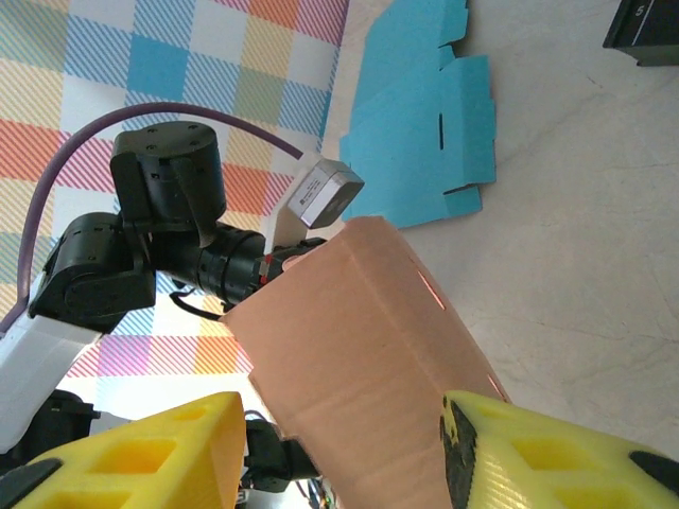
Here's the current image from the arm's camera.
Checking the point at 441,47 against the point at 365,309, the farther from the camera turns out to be the point at 441,47.
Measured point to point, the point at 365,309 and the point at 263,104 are 752 mm apart.
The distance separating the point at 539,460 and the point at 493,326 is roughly 328 mm.
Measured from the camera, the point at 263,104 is 775 mm away.
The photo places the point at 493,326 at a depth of 380 mm.
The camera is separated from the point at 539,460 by 72 mm.
